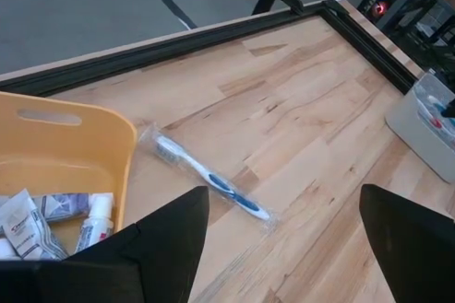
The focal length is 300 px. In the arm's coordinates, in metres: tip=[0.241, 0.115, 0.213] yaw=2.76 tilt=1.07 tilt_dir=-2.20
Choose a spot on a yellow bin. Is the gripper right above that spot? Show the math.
Yellow bin: at (47, 142)
Where the gripper would land: (171, 301)
Error right in the image ≈ -0.144 m
Error up in the image ≈ 0.119 m
Image right, in the arm's axes = (cos(yaw), sin(yaw)) = (cos(2.76), sin(2.76)) = (-0.928, 0.372)
Image up, in the arm's axes = (-sin(yaw), cos(yaw)) = (-0.372, -0.928)
Move = error right * image right + error up * image up = -0.144 * (-0.928, 0.372) + 0.119 * (-0.372, -0.928) = (0.089, -0.164) m
Target = tip + move = (0.241, 0.115) + (0.089, -0.164) = (0.330, -0.049) m
Length of the move = sqrt(0.089^2 + (-0.164)^2) = 0.187 m
Lined up (within 0.02 m)? 0.187 >= 0.02, so no
